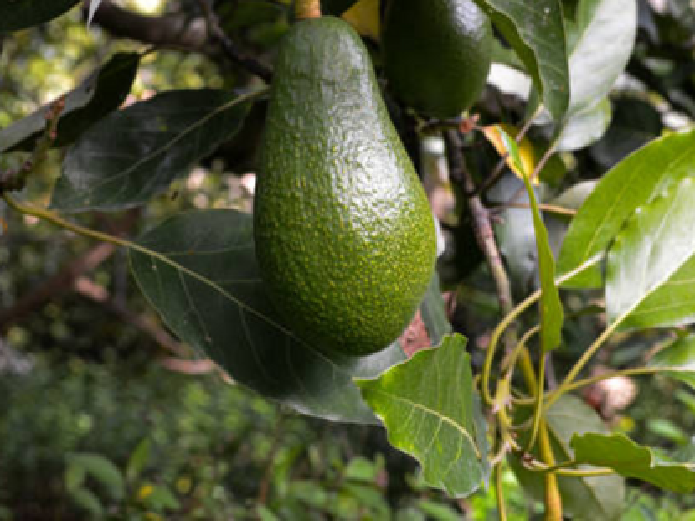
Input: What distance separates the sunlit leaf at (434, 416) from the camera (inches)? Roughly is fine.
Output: 17 in
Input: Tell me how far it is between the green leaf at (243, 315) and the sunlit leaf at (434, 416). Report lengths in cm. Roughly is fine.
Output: 10 cm
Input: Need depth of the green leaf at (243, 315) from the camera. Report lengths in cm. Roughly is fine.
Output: 51 cm
